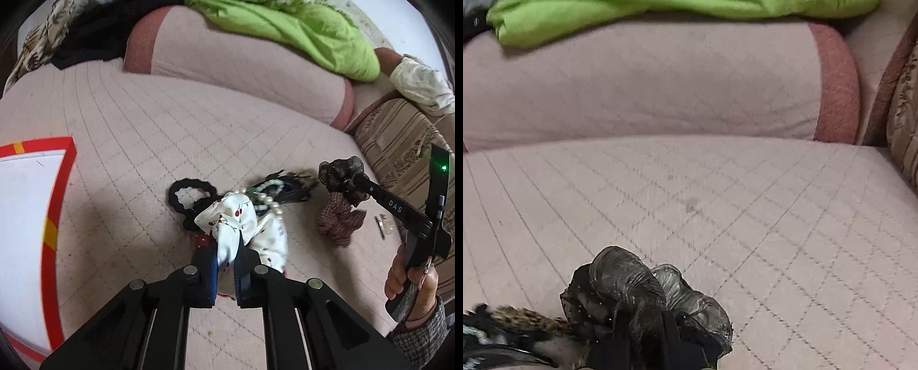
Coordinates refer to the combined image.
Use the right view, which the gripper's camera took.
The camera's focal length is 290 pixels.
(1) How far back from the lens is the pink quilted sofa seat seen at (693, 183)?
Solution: 32.3 centimetres
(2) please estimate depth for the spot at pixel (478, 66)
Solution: 37.8 centimetres
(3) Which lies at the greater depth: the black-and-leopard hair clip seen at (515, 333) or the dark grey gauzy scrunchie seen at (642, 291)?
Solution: The black-and-leopard hair clip
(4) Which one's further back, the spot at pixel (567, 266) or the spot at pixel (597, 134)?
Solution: The spot at pixel (597, 134)
